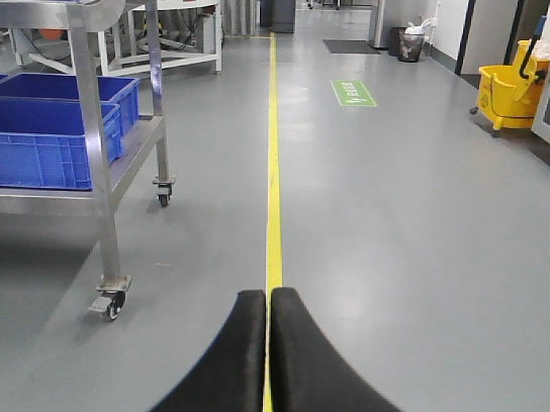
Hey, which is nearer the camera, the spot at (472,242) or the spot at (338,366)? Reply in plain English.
Looking at the spot at (472,242) and the spot at (338,366), what sits nearer the lens is the spot at (338,366).

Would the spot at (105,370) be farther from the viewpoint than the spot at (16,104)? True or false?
false

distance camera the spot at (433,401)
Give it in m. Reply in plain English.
The distance from the camera to the spot at (433,401) comes out to 1.29 metres.

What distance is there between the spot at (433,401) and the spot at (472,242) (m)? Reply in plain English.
The 3D distance between the spot at (433,401) and the spot at (472,242) comes to 0.88 metres.

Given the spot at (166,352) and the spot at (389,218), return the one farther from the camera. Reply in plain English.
Of the spot at (166,352) and the spot at (389,218), the one sitting further away is the spot at (389,218).

